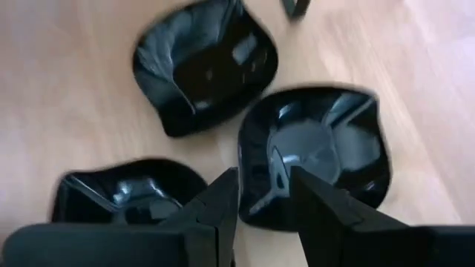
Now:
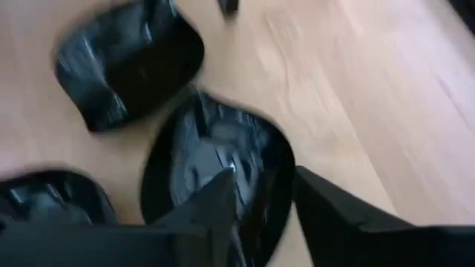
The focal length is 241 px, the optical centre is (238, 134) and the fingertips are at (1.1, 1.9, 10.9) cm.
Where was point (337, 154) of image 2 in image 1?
[404, 169]
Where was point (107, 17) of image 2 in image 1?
[182, 14]
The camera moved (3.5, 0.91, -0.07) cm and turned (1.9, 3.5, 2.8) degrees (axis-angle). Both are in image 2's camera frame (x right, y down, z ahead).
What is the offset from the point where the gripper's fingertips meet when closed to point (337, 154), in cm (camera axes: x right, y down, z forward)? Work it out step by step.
Match in image 1: (404, 169)
Lens distortion: small
With the camera's turn undone = (404, 169) rotated by (-1.9, -3.5, -2.8) degrees = (385, 168)
Shift in x = 385 − 337 = 48 px
Pixels from centre = 385 − 238 = 147 px
Depth = (focal length × move right − pixels from centre × move ahead) ÷ shift = (241 × 3.5 − 147 × (-0.07)) ÷ 48 = (843.5 − (-10.29)) ÷ 48 = 853.79 ÷ 48 = 17.8 cm
Right of the camera = (x − centre x) × depth ÷ focal length = (337 − 238) × 17.8 ÷ 241 = 7.3 cm
Down from the camera = (y − centre y) × depth ÷ focal length = (154 − 134) × 17.8 ÷ 241 = 1.5 cm
Offset = (right, down, depth) − fingertips = (7.3, 1.5, 17.8) − (1.1, 1.9, 10.9) = (6.2, -0.4, 6.9) cm
If I closed now, would that point be between the fingertips? no
